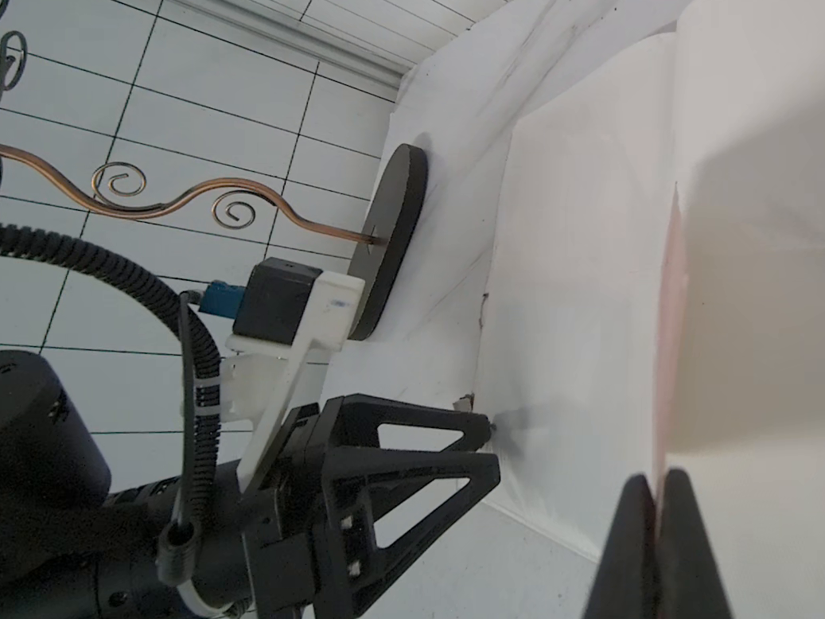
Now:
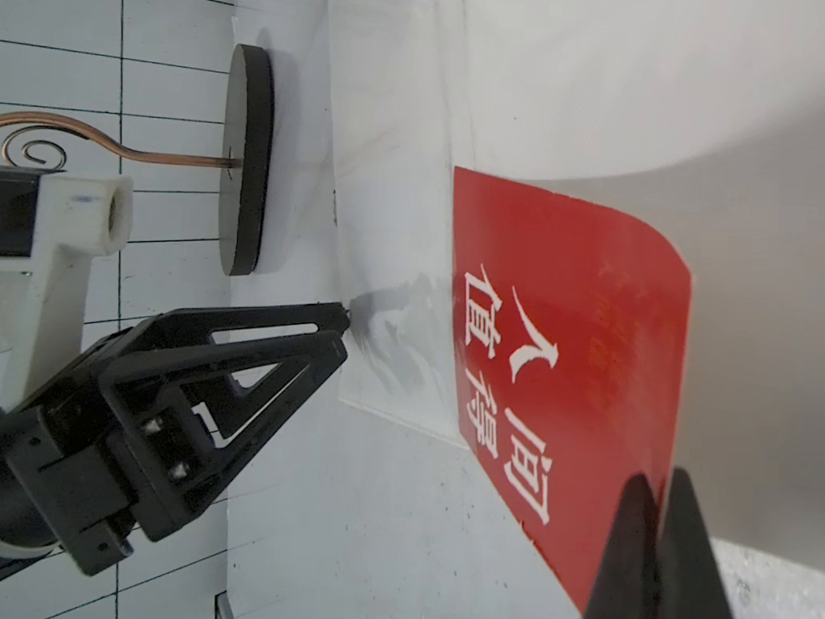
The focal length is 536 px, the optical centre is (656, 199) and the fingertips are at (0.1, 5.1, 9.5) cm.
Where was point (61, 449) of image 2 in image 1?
[282, 532]
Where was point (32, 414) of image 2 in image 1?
[269, 496]
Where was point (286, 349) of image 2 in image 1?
[457, 466]
